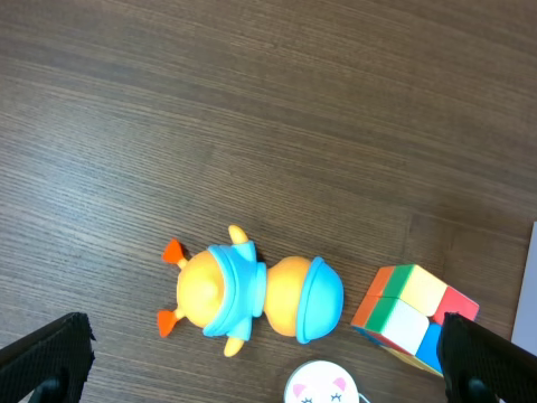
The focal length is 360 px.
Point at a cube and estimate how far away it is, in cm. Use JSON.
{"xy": [457, 303], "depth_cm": 22.4}
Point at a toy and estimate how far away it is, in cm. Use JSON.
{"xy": [227, 289], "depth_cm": 20.9}
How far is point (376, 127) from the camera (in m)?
0.303
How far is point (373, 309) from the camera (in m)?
0.240
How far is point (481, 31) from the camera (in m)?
0.342
